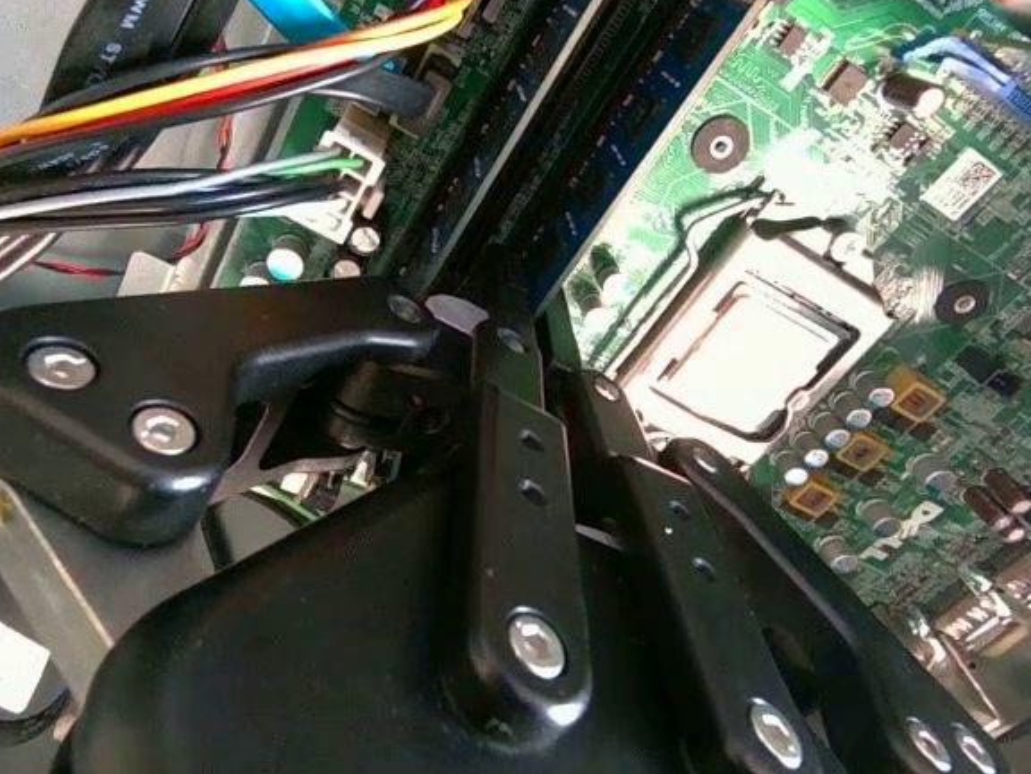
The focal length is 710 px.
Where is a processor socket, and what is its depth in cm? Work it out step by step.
Pixel: (770, 323)
Edges: (670, 433), (828, 262)
Size in the image = sqrt((828 - 670)^2 + (433 - 262)^2) = 233 px
Actual size ≈ 5.5 cm
Distance = focal length * actual size / size in the image = 710 * 5.5 / 233 = 16.8 cm
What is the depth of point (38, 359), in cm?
7.4
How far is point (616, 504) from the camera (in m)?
0.099
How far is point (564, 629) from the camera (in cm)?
6.9
